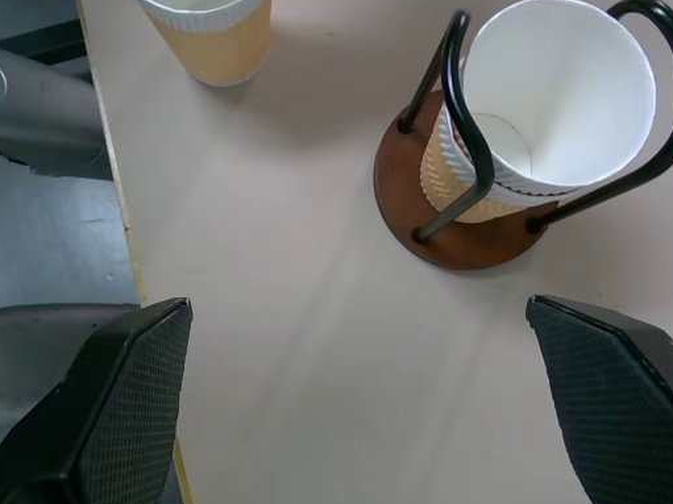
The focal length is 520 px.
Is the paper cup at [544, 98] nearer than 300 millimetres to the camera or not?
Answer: Yes.
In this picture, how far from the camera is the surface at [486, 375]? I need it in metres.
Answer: Somewhere near 0.292 metres.
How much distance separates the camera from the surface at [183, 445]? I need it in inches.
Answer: Approximately 10.8 inches.
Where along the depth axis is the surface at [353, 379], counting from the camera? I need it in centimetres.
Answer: The surface at [353, 379] sits about 28.5 centimetres away.
